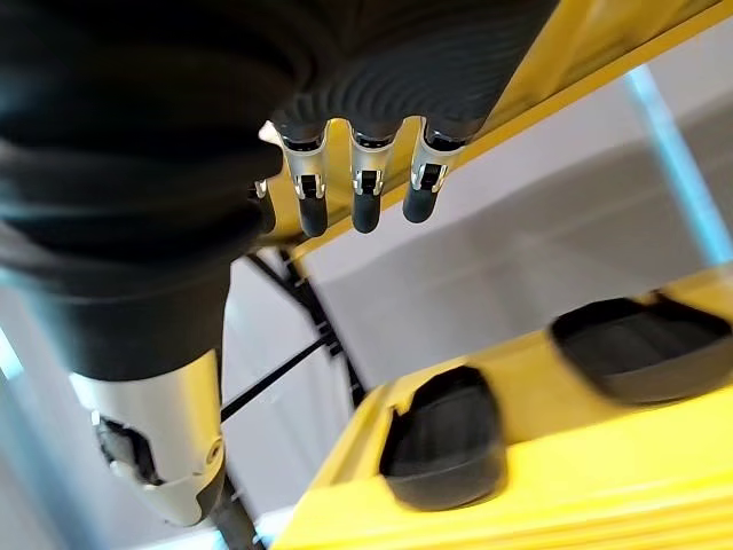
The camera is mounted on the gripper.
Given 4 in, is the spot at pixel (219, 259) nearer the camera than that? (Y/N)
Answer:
Y.
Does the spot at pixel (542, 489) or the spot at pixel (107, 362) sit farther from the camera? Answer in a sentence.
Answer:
The spot at pixel (542, 489) is more distant.
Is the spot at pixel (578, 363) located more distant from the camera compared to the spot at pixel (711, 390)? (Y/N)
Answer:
Y.
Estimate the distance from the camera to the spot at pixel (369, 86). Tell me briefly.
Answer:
About 3.0 in from the camera.
